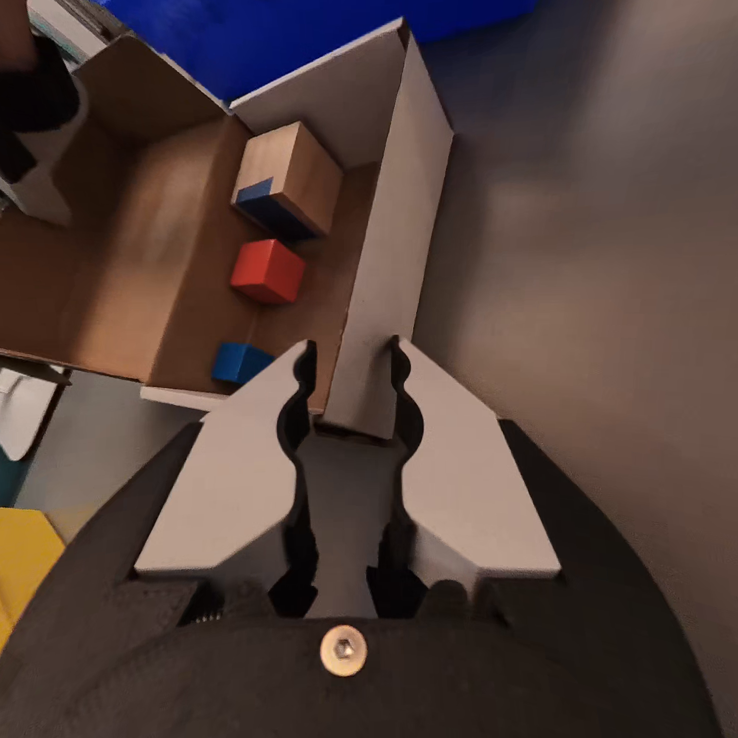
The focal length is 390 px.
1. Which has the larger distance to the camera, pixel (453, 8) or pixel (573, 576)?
pixel (453, 8)
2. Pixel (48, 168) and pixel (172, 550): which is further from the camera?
pixel (48, 168)
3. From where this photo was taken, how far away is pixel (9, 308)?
approx. 0.211 m
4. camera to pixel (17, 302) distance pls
approx. 0.213 m
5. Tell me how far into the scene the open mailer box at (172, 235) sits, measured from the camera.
approx. 0.202 m
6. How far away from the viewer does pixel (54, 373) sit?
approx. 0.220 m
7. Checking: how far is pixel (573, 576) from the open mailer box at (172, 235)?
approx. 0.219 m
